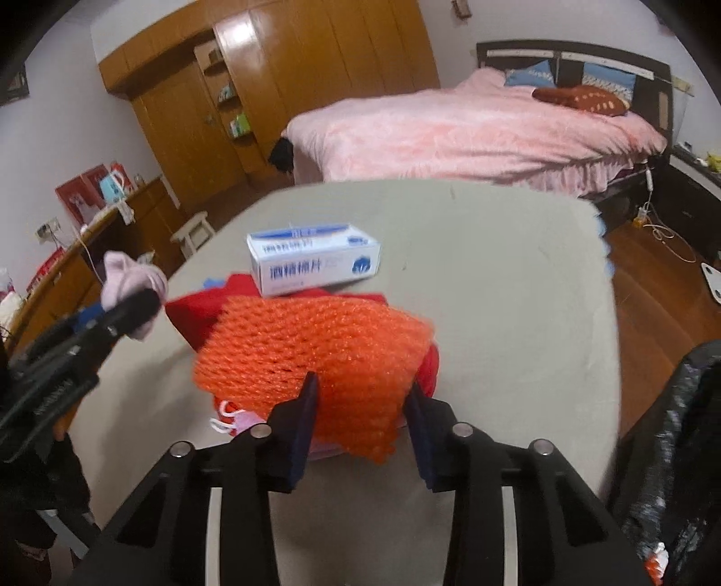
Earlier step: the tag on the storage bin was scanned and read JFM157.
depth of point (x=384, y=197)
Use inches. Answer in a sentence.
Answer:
In this image, the depth of point (x=384, y=197) is roughly 13.8 inches.
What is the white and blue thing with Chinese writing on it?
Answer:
A box of alcohol pads
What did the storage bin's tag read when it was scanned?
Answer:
JFM157
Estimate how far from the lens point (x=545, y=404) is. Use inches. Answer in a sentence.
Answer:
The estimated depth of point (x=545, y=404) from the camera is 5.0 inches.
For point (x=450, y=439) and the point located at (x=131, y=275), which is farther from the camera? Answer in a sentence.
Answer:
Between point (x=450, y=439) and the point located at (x=131, y=275), the object deeper in the scene is the point located at (x=131, y=275).
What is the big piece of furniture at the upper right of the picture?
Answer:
It is a bed with a dark headboard.
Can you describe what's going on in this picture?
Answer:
A black gripper is at a pale table in a bedroom, close to a pile of orange and red fabric with a small white and blue box behind it. Another black gripper at the left holds a pale pink bundle. In the background there is a bed with pink covers, wooden cupboards and a cluttered desk.
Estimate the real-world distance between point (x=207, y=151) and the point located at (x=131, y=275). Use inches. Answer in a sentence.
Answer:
Going straight from point (x=207, y=151) to the point located at (x=131, y=275) covers 142.4 inches.
